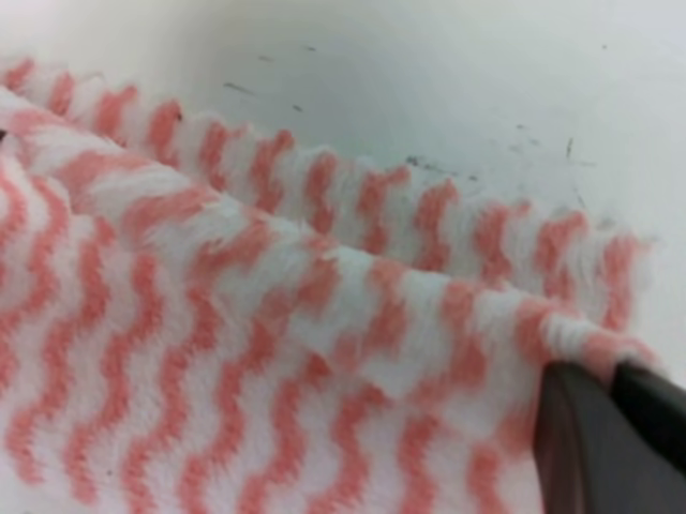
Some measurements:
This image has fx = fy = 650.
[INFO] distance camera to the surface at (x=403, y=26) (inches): 7.4
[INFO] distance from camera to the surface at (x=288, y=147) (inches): 7.3
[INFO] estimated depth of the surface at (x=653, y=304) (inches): 6.7
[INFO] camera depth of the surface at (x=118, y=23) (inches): 7.6
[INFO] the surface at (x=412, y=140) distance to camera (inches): 7.1
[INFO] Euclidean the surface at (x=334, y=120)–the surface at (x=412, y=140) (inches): 0.9
